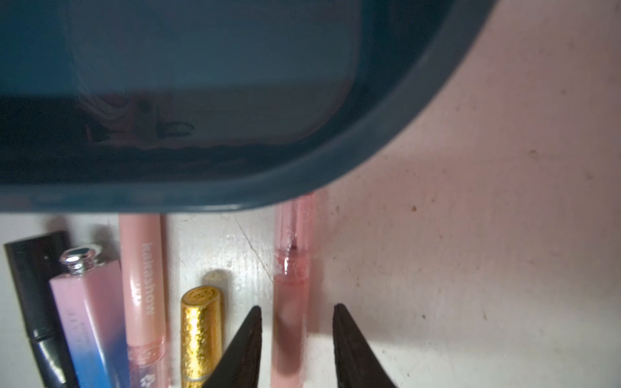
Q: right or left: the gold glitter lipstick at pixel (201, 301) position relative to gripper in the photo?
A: left
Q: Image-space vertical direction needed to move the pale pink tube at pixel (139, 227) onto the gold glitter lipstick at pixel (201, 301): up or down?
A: down
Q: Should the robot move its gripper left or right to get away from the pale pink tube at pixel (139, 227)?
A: right
